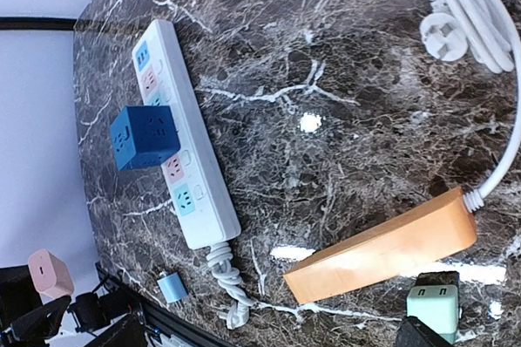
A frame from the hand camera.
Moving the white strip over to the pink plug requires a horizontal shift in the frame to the left.
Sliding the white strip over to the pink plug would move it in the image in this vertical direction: down.
